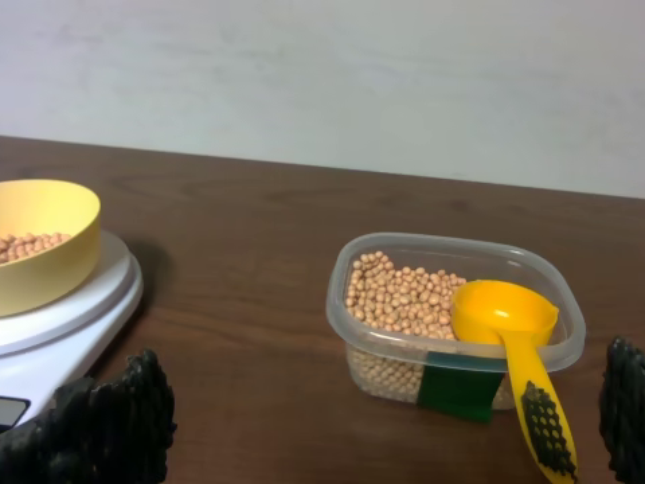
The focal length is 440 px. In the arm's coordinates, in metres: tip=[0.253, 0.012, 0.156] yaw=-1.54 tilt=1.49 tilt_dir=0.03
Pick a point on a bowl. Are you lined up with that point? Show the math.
Bowl: pixel (11, 242)
Going straight down, the gripper lands: below the image
Error right in the image: about -0.269 m
Error up in the image: about 0.213 m
Image right, in the arm's axes = (cos(yaw), sin(yaw)) = (cos(-1.54), sin(-1.54)) = (0.031, -1.000)
Image up, in the arm's axes = (-sin(yaw), cos(yaw)) = (1.000, 0.031)
Move = error right * image right + error up * image up = -0.269 * (0.031, -1.000) + 0.213 * (1.000, 0.031) = (0.205, 0.276) m
Target = tip + move = (0.253, 0.012) + (0.205, 0.276) = (0.458, 0.288) m
Distance to move = sqrt(0.205^2 + 0.276^2) = 0.344 m
Lined up (within 0.02 m)? 0.344 >= 0.02, so no
